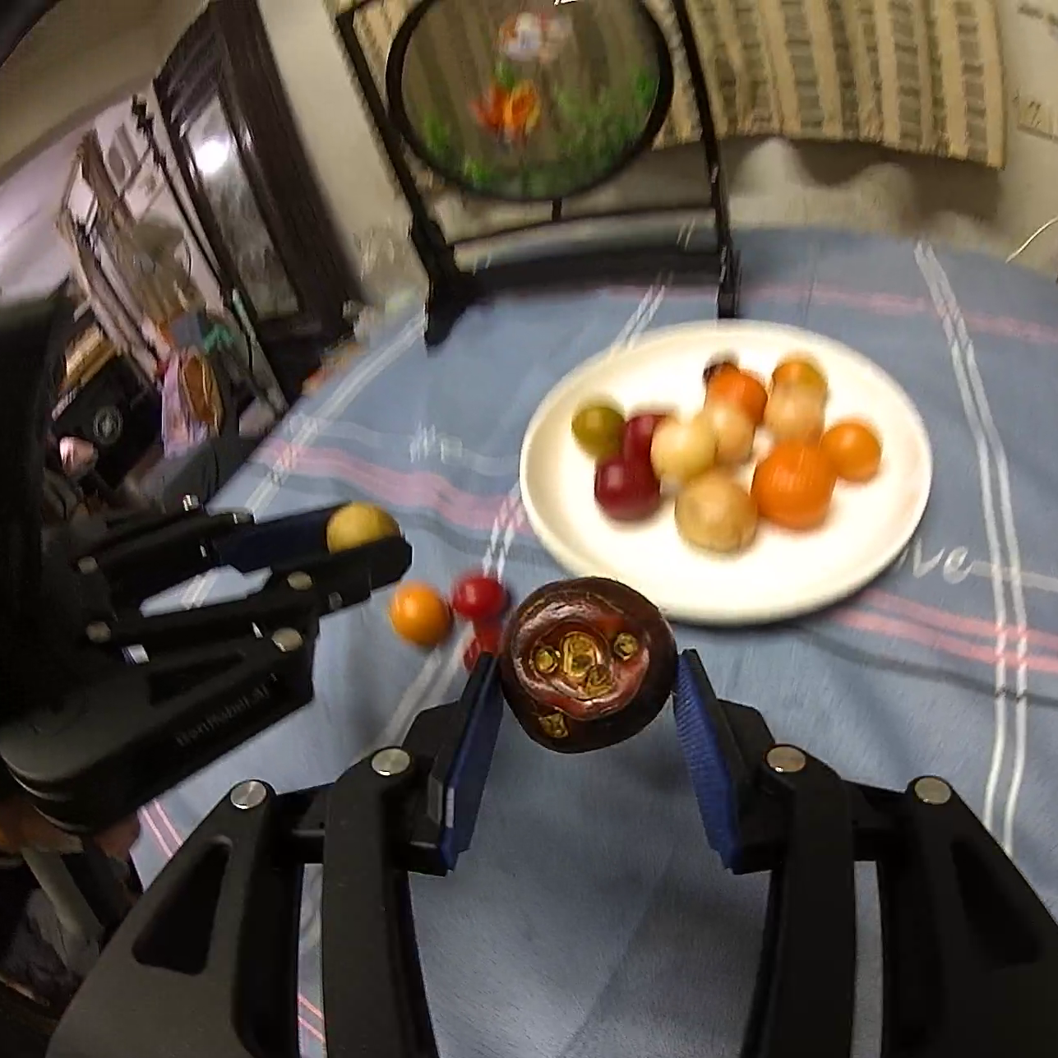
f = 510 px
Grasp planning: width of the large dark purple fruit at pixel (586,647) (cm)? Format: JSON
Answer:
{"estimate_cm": 3.9}
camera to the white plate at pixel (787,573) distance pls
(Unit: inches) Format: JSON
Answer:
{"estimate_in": 10.0}
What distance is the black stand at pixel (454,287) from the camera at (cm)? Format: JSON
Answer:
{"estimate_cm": 55.7}
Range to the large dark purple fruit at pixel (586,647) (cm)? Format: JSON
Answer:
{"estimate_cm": 11.1}
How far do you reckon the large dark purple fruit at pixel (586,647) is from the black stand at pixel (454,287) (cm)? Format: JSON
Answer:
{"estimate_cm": 58.2}
